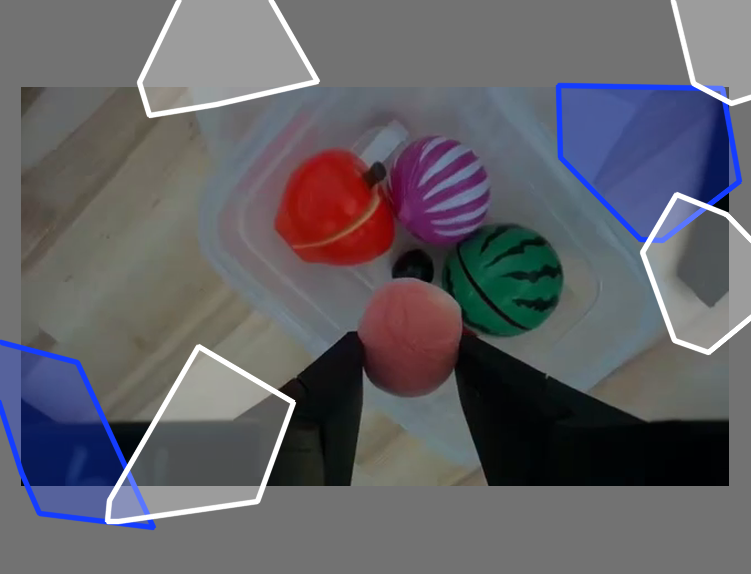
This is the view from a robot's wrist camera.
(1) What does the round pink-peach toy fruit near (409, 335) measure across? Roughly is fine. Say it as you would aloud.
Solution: Three centimetres.
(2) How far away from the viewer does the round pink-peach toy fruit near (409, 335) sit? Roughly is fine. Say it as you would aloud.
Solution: Ten centimetres.
